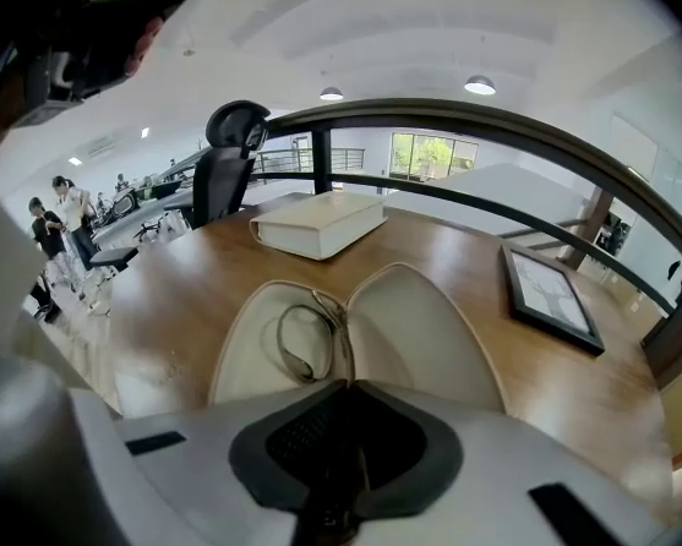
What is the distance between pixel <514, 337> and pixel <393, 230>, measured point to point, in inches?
Around 10 in, point to point.
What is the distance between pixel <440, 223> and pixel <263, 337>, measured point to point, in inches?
Around 16 in, point to point.
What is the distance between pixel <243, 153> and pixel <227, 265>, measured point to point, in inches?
Around 20 in, point to point.
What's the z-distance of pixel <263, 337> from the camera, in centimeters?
Roughly 15 cm.
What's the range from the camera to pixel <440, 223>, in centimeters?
That's 37 cm.
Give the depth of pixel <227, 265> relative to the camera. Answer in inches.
Roughly 10 in.
